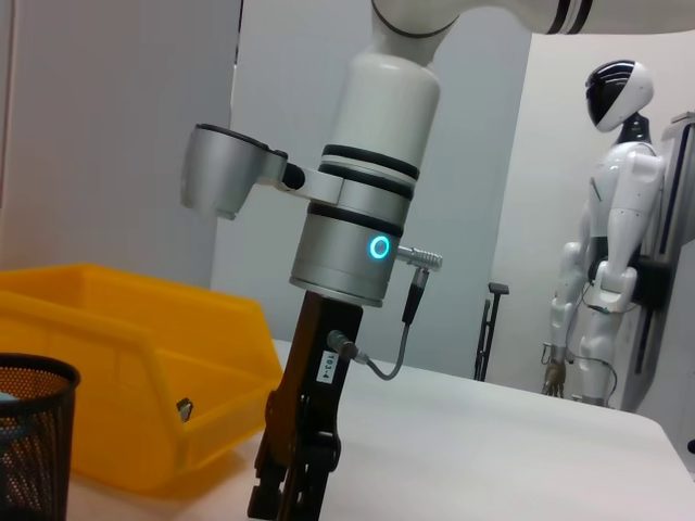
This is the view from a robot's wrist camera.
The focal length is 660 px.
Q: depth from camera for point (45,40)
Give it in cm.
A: 55.7 centimeters
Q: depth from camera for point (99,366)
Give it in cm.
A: 44.3 centimeters
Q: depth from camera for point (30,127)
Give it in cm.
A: 55.8 centimeters
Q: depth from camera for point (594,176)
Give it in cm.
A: 199.9 centimeters
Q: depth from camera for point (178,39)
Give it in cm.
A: 75.1 centimeters
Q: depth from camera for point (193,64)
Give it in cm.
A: 79.1 centimeters
